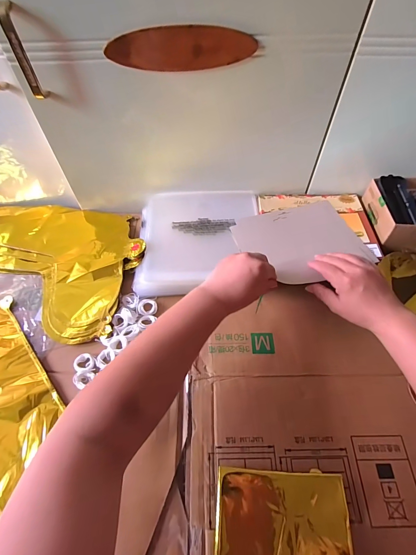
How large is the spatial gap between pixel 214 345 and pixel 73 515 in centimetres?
27.5

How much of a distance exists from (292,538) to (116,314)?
355 millimetres

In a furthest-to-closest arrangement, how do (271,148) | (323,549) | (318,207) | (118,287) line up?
(271,148) > (318,207) > (118,287) > (323,549)

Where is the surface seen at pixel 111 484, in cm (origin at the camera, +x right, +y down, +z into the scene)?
(-7.5, 16.2, 23.1)

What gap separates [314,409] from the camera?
0.398 meters

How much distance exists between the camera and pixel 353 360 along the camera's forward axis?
0.426m

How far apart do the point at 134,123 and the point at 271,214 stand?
0.347 m

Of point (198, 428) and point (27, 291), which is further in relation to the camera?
point (27, 291)

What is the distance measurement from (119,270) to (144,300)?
0.243ft

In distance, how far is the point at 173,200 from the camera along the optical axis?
1.951ft

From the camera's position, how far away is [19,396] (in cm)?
41.0

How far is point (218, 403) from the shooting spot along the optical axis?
1.323 feet

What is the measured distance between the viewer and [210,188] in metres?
0.718

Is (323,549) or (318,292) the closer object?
(323,549)

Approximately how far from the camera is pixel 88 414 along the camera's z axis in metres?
0.237

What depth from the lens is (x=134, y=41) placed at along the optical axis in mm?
379

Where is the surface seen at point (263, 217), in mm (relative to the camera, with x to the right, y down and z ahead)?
(105, -114, 559)

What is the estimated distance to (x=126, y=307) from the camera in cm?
47.5

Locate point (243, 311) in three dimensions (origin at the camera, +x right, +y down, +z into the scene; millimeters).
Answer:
(58, 56, 482)

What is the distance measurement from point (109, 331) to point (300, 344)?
290mm

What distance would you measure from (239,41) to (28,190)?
553 millimetres

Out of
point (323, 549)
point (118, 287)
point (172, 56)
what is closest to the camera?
point (323, 549)
